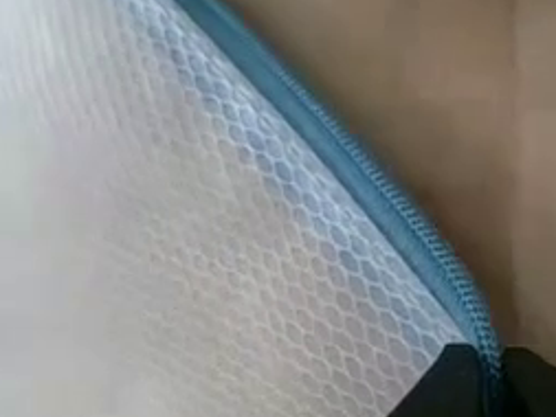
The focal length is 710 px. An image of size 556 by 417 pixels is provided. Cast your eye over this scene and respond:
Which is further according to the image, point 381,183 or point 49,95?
point 49,95

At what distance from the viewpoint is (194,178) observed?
16.1cm

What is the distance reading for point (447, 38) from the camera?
0.454 ft

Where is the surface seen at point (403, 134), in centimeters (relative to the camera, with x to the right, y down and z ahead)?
(2.5, -1.5, 14.0)

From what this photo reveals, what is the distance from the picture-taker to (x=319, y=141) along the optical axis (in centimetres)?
13.7

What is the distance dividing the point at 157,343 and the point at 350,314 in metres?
0.051

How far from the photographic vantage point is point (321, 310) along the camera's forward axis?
13.5cm

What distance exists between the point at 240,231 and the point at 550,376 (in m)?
0.079

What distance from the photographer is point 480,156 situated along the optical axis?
5.11 inches

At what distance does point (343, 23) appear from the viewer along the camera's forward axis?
0.153 meters

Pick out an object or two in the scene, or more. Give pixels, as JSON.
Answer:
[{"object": "clear mesh zip pouch", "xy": [49, 295]}]

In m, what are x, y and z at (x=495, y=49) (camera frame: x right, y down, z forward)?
(0.041, -0.030, 0.132)

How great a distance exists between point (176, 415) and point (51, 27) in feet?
0.334

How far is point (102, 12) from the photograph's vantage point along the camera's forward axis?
183mm

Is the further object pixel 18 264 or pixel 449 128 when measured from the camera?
pixel 18 264

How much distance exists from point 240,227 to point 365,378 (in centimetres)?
4.2

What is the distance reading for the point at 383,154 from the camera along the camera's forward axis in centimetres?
14.2
